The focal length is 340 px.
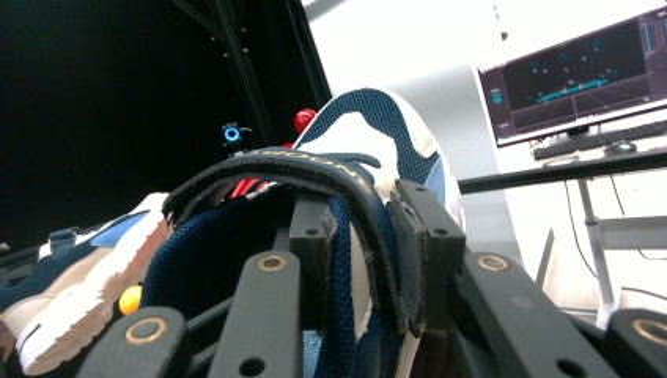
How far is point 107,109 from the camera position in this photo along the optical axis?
114.3 centimetres

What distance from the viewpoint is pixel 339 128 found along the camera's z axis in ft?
0.547

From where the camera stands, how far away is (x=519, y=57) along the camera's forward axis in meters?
1.382

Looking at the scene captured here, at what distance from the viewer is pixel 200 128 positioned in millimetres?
1394

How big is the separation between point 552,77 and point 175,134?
1.501m

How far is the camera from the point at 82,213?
1.058 meters

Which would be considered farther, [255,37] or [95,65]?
[255,37]

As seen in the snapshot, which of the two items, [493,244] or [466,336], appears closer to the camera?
[466,336]

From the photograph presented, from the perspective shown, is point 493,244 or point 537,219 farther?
point 537,219

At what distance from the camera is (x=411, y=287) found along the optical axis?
8.5 cm

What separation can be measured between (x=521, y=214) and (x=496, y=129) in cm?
47.5

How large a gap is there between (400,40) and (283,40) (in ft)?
1.785

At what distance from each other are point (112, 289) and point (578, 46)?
162.4cm

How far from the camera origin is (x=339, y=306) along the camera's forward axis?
0.080m

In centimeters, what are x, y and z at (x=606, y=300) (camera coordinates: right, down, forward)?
(119.2, 48.7, 147.7)

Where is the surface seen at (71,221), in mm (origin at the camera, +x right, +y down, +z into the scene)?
(-797, 101, 1036)

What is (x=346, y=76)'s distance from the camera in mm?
1801

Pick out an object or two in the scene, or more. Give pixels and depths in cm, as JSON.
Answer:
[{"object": "monitor", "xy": [578, 74], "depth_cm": 131.3}]
